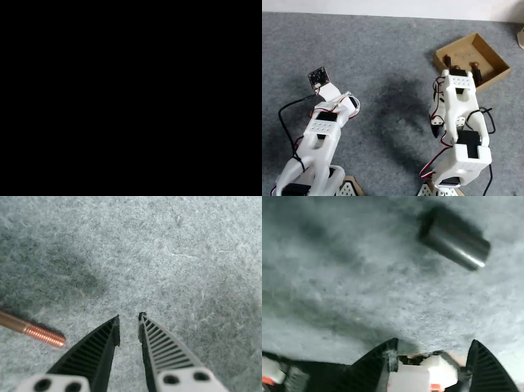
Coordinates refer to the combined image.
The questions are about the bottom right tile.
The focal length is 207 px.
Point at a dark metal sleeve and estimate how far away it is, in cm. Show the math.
Location: (454, 237)
Edge pixels: (422, 218), (488, 255)
Span in the image = sqrt((488 - 422)^2 + (255 - 218)^2) = 76 px
Actual span ≈ 3.8 cm
Distance from the camera = focal length * actual span / span in the image = 207 * 3.8 / 76 = 10.3 cm
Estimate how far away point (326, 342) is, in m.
0.215
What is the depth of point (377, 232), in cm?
11.2
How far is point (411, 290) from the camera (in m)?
0.146
